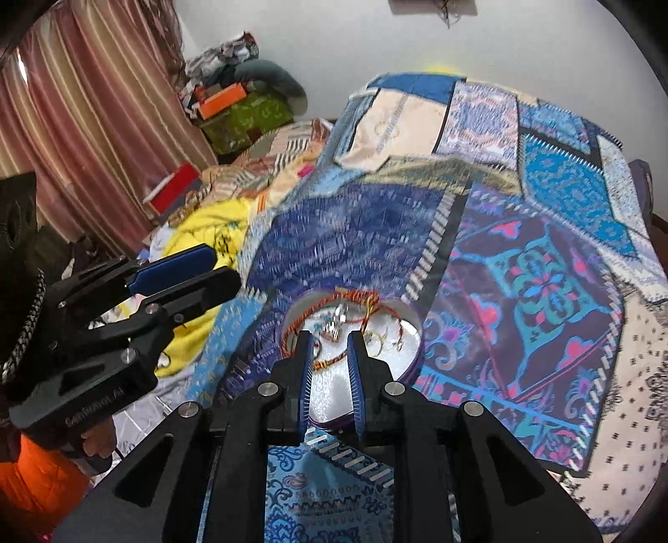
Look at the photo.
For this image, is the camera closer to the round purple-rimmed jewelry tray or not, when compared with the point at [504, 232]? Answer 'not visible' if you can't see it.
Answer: Yep.
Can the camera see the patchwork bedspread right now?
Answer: Yep.
